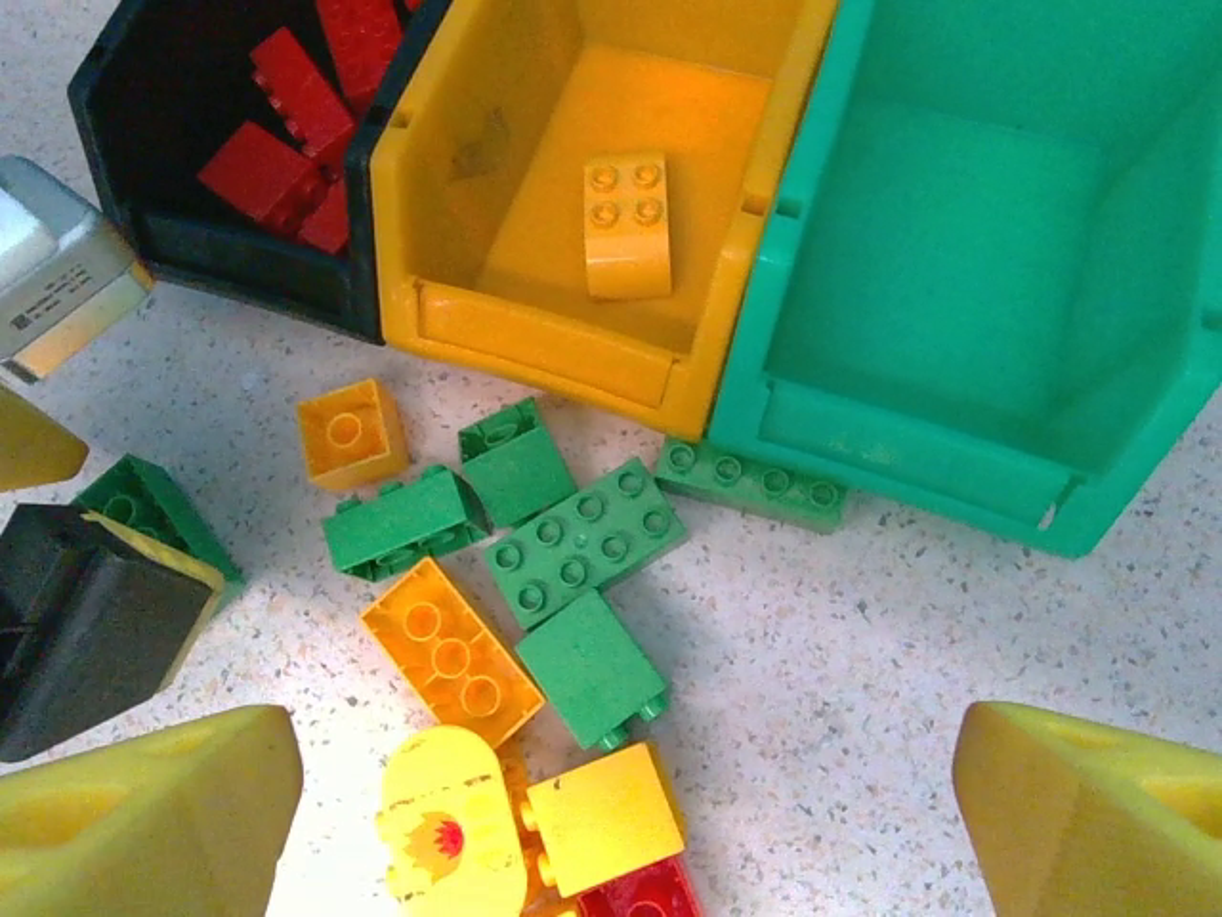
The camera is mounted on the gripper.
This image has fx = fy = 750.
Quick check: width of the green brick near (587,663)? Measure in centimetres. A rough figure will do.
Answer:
~3 centimetres
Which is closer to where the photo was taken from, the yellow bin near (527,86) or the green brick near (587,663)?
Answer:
The green brick
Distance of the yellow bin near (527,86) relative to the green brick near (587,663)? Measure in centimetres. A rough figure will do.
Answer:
~22 centimetres
